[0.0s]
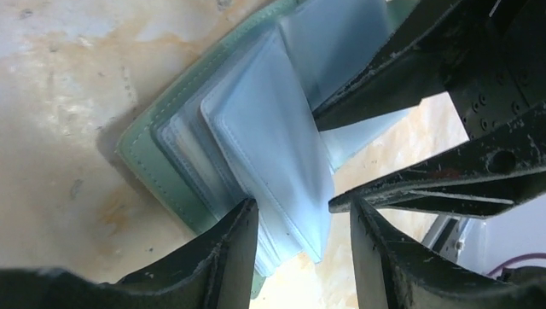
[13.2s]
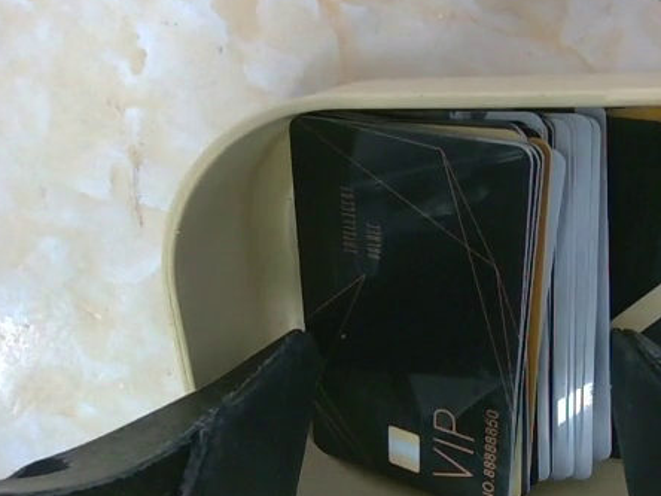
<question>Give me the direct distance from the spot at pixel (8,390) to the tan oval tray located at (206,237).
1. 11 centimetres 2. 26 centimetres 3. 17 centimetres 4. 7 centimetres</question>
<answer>1</answer>
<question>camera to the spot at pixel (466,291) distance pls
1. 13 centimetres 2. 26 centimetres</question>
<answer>1</answer>
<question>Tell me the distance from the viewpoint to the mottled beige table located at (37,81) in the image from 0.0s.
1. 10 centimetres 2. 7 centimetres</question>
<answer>1</answer>
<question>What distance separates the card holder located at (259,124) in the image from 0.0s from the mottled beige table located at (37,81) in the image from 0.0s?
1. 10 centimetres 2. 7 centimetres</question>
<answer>2</answer>
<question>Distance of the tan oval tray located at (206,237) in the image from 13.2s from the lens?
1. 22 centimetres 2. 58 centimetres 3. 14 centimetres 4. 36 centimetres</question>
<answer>3</answer>
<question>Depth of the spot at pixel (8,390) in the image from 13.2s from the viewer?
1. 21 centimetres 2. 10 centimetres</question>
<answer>1</answer>
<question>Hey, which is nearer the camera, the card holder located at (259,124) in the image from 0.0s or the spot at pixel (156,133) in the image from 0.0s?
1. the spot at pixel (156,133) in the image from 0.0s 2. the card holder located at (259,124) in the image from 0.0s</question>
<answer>1</answer>
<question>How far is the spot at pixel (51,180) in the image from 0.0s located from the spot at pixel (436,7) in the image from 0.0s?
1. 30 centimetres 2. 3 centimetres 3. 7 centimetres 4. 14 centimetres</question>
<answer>4</answer>
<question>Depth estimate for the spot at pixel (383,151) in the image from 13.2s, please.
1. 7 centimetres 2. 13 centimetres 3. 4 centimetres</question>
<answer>2</answer>
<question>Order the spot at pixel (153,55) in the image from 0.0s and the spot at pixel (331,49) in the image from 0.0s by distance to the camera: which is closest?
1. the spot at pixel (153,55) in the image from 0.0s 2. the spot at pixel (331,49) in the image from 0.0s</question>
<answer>1</answer>
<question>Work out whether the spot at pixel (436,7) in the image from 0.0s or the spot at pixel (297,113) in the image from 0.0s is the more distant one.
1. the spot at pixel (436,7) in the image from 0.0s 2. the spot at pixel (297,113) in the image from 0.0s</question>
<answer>2</answer>
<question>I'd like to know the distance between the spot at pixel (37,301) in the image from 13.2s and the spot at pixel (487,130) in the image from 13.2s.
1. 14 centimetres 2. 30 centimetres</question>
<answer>1</answer>
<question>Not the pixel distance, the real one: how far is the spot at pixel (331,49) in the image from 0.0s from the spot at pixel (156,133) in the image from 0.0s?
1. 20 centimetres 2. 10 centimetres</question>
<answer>2</answer>
